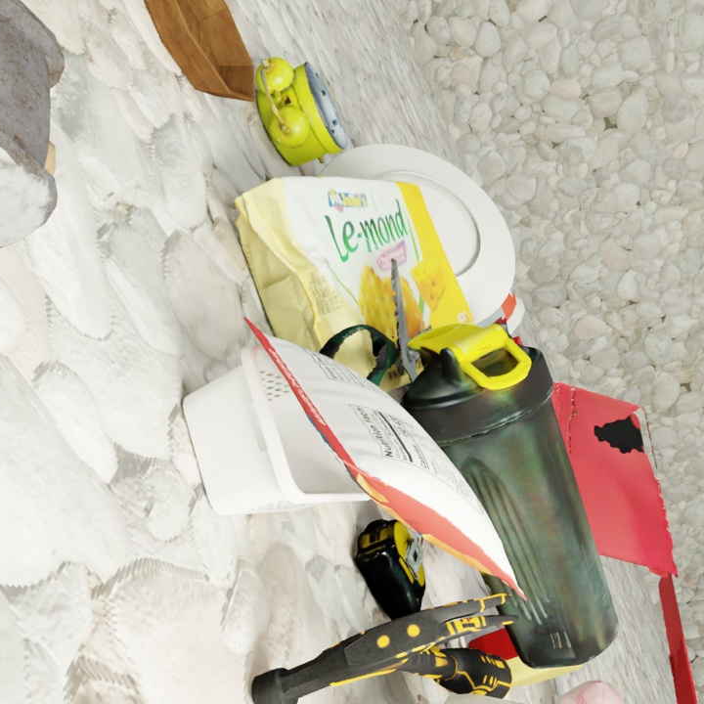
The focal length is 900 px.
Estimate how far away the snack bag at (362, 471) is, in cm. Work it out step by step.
Endpoints: (246, 319), (525, 597)
Real span: about 19.0 cm
Span in the image = sqrt((525 - 246)^2 + (597 - 319)^2) = 394 px
Distance = focal length * real span / span in the image = 900 * 19.0 / 394 = 43.4 cm
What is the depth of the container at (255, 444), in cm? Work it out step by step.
Endpoints: (250, 345), (359, 500)
Real span: about 10.3 cm
Span in the image = sqrt((359 - 250)^2 + (500 - 345)^2) = 189 px
Distance = focal length * real span / span in the image = 900 * 10.3 / 189 = 49.0 cm
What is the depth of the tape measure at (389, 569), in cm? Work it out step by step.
Endpoints: (370, 522), (418, 611)
Real span: about 6.9 cm
Span in the image = sqrt((418 - 370)^2 + (611 - 522)^2) = 101 px
Distance = focal length * real span / span in the image = 900 * 6.9 / 101 = 61.5 cm
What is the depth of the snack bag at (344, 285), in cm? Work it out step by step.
Endpoints: (254, 285), (459, 285)
Real span: about 15.7 cm
Span in the image = 459 - 254 = 205 px
Distance = focal length * real span / span in the image = 900 * 15.7 / 205 = 68.9 cm
